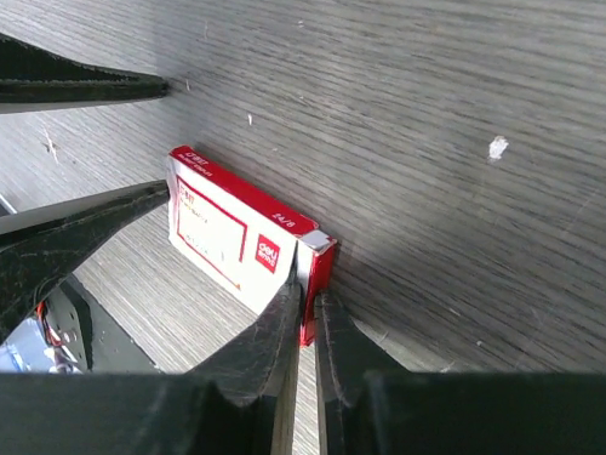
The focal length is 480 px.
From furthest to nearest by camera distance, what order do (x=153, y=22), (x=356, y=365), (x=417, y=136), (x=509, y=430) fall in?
(x=153, y=22) → (x=417, y=136) → (x=356, y=365) → (x=509, y=430)

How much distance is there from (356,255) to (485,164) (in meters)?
0.047

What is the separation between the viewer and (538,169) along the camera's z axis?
92mm

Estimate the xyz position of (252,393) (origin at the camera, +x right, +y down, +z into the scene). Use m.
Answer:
(-0.007, 0.024, 0.068)

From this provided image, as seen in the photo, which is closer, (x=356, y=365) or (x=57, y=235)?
(x=356, y=365)

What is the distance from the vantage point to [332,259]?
14.1cm

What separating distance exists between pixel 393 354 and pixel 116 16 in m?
0.166

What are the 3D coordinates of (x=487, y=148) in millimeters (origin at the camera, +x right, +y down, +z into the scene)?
(39, -16, 99)

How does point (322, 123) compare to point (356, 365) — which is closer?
point (356, 365)

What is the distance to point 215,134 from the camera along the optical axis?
6.58 inches

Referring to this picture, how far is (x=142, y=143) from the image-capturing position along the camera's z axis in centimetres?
20.8

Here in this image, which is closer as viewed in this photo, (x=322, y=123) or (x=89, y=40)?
(x=322, y=123)

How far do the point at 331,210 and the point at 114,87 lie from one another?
0.081 m

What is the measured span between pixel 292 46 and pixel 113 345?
0.270m

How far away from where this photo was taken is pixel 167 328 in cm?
25.2

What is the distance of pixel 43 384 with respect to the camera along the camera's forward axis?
3.4cm

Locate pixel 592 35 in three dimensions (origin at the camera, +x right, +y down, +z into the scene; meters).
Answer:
(0.049, -0.033, 0.080)

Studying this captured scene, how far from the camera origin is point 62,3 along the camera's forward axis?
22.4cm

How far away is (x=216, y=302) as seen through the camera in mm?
204

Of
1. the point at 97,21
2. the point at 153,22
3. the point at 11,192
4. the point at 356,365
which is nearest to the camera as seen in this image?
the point at 356,365

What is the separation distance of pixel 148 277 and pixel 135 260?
1.4cm

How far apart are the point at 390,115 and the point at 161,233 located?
0.141 m

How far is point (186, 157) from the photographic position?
0.565ft
